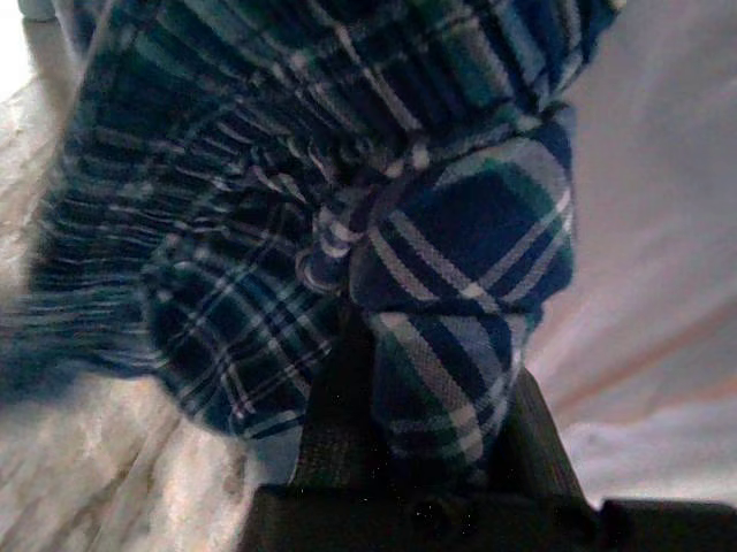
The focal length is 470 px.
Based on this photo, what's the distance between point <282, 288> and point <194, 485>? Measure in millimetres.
613 mm
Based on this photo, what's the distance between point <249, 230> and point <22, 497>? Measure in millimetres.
670 mm
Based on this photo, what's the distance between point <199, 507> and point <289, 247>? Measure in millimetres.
621 mm
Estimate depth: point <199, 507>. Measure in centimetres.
60.8 cm
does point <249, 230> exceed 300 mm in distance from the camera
Nope
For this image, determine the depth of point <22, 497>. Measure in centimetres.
57.6 cm
